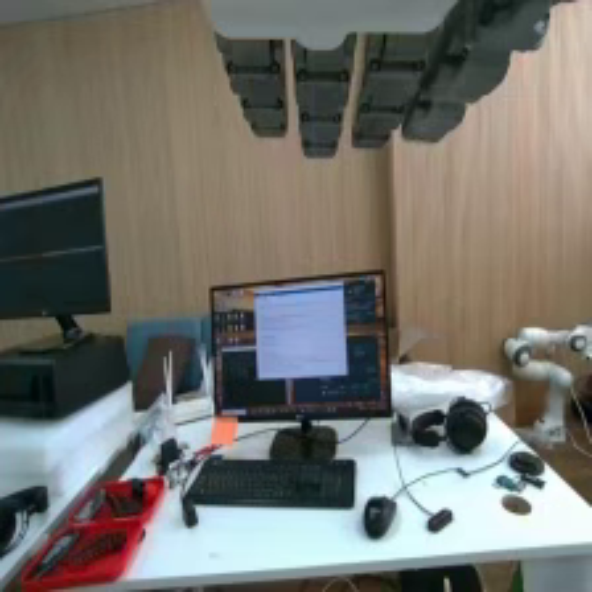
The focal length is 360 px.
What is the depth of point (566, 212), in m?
2.40
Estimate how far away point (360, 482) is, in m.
0.93
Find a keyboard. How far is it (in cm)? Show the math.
Location: (262, 484)
Edges: (194, 482), (352, 485)
Size in the image = sqrt((352 - 194)^2 + (485 - 482)^2) = 158 px
Real size ≈ 42.8 cm
Distance from the camera = focal length * real size / size in the image = 360 * 42.8 / 158 = 97.5 cm
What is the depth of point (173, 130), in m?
2.38
